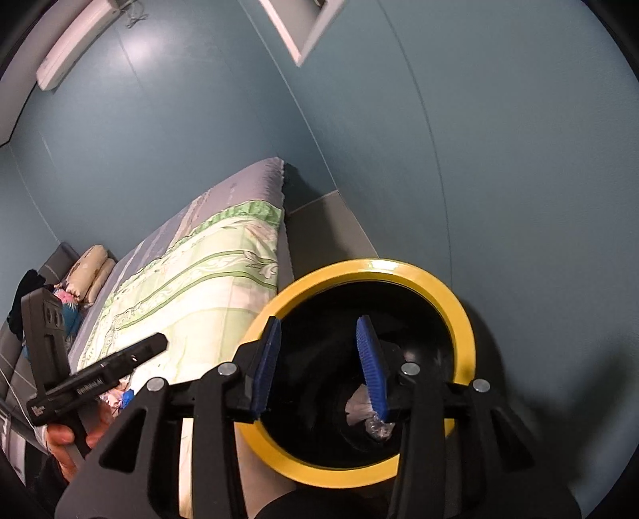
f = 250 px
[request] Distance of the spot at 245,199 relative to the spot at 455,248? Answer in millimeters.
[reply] around 862 mm
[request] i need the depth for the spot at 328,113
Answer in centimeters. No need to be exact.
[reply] around 63 cm
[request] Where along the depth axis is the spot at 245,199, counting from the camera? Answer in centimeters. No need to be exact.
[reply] around 95 cm
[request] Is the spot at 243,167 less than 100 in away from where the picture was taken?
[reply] yes
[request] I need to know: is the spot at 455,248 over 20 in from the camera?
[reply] no
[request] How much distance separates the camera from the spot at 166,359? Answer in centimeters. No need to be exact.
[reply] around 38 cm
